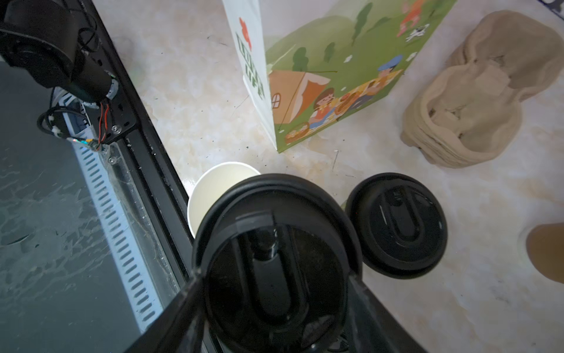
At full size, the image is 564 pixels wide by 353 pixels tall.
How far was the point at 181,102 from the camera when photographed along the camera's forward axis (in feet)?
1.175

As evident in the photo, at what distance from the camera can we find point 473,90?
0.840 ft

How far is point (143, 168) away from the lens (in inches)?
13.11

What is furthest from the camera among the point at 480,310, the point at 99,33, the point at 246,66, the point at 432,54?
the point at 99,33

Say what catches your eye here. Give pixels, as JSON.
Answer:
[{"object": "round black sip lid", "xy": [275, 214]}]

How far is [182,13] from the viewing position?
1.341ft

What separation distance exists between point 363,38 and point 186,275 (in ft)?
1.146

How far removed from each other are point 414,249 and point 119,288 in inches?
14.77

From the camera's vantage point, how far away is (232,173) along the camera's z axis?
0.220 metres

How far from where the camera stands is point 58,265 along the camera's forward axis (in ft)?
0.981

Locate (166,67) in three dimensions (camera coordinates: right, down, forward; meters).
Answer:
(-0.205, -0.179, 0.379)

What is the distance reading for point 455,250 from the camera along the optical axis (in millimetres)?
272

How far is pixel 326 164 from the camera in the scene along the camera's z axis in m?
0.313

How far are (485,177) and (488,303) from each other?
159 millimetres

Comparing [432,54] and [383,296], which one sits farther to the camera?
[432,54]

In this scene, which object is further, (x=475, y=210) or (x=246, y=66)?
(x=475, y=210)

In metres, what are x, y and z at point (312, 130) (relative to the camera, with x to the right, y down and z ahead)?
(0.059, -0.052, 0.300)

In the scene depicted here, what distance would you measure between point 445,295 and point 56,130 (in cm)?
64.2
